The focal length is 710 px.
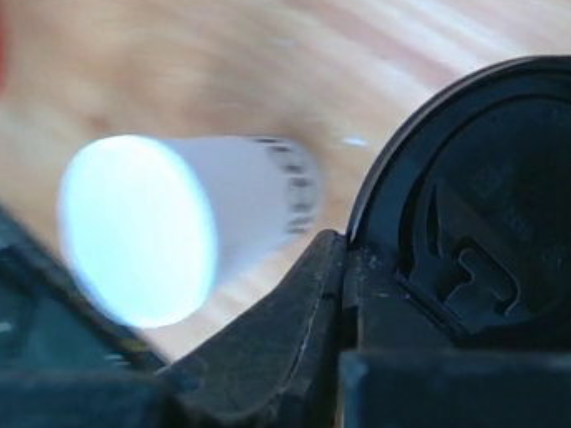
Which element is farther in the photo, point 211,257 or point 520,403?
point 211,257

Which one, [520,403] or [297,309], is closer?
[520,403]

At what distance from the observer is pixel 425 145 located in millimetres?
158

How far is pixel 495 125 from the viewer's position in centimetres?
15.8

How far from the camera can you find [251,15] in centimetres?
40.5

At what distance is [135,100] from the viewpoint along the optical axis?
1.551 ft

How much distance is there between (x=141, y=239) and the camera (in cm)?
33.6

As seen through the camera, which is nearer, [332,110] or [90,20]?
[332,110]

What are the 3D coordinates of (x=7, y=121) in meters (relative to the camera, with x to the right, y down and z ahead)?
(-0.204, -0.070, 0.553)

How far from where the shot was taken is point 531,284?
16.9 centimetres

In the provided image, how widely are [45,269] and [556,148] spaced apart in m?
0.485

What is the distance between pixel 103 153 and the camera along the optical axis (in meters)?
0.337

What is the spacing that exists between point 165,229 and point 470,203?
18.9 cm

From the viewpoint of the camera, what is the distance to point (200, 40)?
0.431m

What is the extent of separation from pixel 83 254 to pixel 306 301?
272 mm

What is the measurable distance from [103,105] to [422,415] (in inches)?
18.94

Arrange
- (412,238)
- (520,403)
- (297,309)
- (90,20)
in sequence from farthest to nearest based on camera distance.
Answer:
(90,20) → (412,238) → (297,309) → (520,403)

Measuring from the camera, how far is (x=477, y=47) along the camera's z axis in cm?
33.3

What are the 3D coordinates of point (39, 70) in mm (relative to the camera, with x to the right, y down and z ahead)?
(-172, -102, 521)

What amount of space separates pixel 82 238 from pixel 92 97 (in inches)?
6.65

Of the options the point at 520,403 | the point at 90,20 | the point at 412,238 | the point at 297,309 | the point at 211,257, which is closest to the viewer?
the point at 520,403

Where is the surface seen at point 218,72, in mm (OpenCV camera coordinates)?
(-39, -85, 428)

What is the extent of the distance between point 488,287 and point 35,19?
43.6 cm
